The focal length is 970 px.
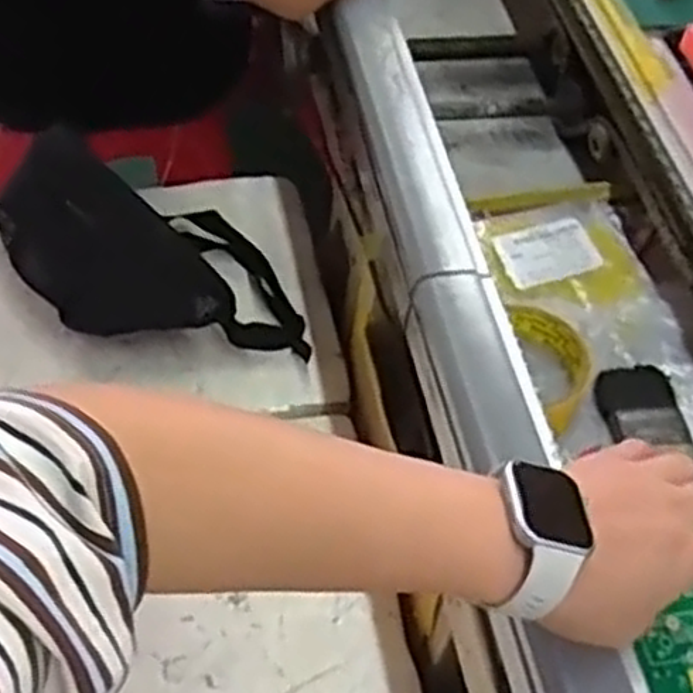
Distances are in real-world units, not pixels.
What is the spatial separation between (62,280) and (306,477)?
0.498 metres

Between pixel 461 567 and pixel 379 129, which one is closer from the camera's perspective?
pixel 461 567

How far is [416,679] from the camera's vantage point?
68.2 centimetres

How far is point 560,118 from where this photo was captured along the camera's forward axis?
835 millimetres

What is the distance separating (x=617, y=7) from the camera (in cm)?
78.1

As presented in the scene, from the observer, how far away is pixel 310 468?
379 mm

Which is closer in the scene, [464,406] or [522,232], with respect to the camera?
[464,406]

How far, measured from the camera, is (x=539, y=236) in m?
0.741

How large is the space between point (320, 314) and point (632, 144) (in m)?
0.304

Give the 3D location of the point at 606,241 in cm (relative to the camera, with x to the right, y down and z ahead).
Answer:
(19.8, -8.0, 74.2)

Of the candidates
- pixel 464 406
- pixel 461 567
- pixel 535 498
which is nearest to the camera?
pixel 461 567

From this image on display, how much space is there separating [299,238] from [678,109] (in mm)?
365

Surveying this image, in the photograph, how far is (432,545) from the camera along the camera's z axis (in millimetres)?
379

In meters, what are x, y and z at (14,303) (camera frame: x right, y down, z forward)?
(-0.290, -0.038, 0.850)

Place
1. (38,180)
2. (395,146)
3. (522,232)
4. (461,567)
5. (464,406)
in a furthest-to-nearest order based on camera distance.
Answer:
(38,180)
(522,232)
(395,146)
(464,406)
(461,567)

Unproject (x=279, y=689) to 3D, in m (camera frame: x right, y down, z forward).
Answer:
(-0.046, 0.234, 0.663)

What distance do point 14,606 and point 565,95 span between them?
68.2 centimetres

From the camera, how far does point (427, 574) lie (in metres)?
0.380

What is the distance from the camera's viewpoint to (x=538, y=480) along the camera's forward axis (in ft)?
1.408

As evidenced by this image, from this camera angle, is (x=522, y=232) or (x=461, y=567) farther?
(x=522, y=232)

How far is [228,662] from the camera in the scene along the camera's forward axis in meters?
0.671

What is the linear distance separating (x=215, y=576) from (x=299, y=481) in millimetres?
48

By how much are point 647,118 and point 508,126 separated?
16.8cm
